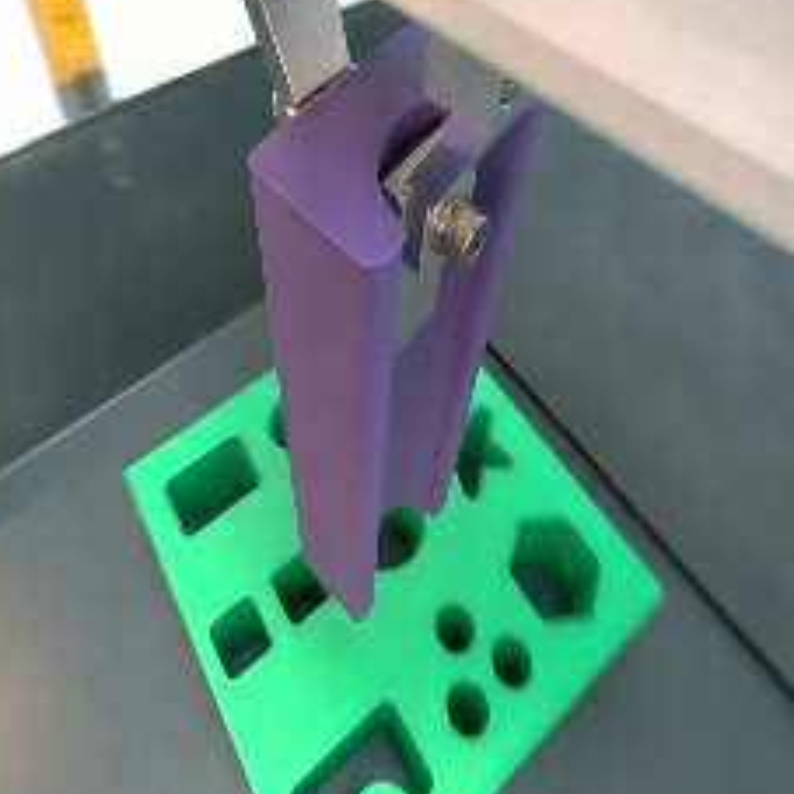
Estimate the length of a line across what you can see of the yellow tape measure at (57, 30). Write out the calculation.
Real size ≈ 3.1 cm
Opposite edges: (41, 36), (87, 21)
Size in pixels = √((87 - 41)² + (36 - 21)²) = 48 px
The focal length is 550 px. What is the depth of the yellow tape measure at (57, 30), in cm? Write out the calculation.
Distance from the camera = focal length × real size / size in pixels = 550 × 3.1 / 48 = 35.5 cm
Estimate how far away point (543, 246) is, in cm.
41.9
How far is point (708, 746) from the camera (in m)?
0.313
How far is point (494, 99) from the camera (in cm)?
10.6
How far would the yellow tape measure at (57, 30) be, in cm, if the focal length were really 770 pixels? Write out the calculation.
Distance from the camera = focal length × real size / size in pixels = 770 × 3.1 / 48 = 49.7 cm
